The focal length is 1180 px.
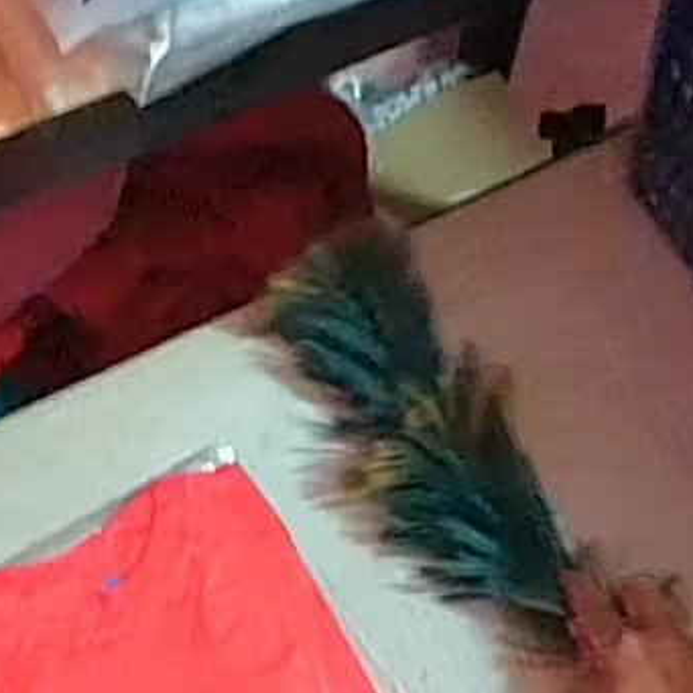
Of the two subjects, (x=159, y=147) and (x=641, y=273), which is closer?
(x=641, y=273)

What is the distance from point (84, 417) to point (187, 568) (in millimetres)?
136

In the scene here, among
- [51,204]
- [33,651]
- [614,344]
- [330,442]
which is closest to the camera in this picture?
[33,651]

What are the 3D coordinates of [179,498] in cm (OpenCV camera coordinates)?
(-9.8, 9.0, 68.7)

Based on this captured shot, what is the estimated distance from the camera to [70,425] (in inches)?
29.15

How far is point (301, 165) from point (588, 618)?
53.3 centimetres

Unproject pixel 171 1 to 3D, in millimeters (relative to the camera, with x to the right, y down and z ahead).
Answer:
(-85, -166, 580)

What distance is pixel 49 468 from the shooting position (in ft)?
2.377

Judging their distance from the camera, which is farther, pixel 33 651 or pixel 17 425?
pixel 17 425

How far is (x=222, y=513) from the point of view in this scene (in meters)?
0.685

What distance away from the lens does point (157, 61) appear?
57.1cm

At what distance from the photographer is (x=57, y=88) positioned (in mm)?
607

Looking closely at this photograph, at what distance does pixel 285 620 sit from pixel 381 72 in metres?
0.888

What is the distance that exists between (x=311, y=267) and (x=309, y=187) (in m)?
0.333

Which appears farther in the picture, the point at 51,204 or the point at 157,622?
the point at 51,204

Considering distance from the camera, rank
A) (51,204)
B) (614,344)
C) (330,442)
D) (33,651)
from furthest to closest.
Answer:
(51,204) > (614,344) > (330,442) > (33,651)

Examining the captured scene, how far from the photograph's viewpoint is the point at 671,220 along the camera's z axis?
31.31 inches

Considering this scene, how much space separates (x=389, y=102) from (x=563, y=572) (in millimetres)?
844

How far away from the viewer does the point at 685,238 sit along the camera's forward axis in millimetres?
782

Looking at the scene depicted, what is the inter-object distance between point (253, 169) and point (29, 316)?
22.8cm

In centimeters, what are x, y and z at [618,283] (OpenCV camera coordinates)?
(18.0, -4.1, 81.1)

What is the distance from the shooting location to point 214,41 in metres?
0.592

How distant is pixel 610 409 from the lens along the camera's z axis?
0.801 meters
